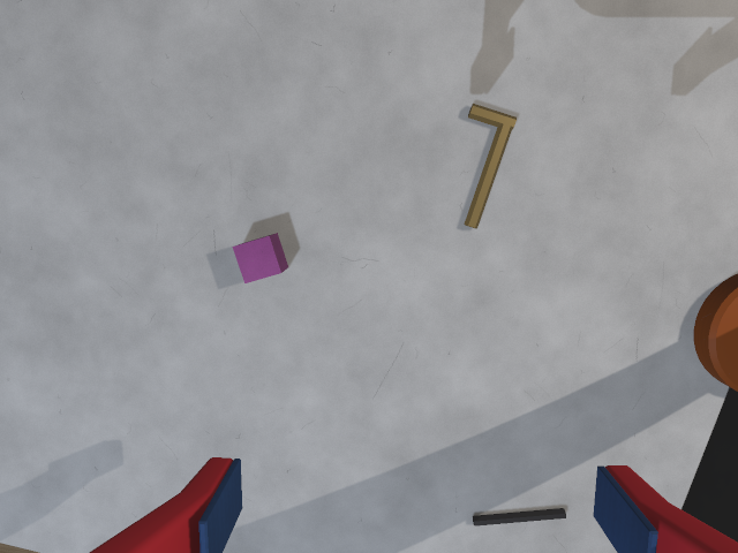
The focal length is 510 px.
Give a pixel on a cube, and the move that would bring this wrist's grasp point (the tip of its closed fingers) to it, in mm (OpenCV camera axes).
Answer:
(261, 258), offset (-85, -68, 201)

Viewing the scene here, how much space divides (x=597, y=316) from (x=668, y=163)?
11.4cm

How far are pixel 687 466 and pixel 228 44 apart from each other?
1.472 feet

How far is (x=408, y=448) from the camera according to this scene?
384 mm

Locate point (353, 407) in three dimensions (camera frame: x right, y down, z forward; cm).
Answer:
(-1.2, 9.8, 38.0)

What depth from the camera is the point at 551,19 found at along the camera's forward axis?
0.331 m

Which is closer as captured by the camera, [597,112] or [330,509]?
[597,112]

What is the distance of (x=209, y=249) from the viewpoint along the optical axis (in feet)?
1.193

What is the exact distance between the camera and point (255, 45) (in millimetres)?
340

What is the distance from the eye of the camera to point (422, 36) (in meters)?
0.335

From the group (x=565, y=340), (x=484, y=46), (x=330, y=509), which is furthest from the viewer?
(x=330, y=509)

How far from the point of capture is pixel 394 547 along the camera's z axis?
398mm

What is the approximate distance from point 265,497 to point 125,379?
0.462 feet

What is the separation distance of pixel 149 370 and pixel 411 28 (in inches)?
12.11

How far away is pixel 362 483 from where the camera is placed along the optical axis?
39.0 centimetres

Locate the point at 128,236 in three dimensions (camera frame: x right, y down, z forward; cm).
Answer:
(-17.3, -2.9, 36.4)

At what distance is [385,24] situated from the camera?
335 millimetres

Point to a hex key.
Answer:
(491, 160)

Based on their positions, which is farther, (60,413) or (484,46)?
(60,413)
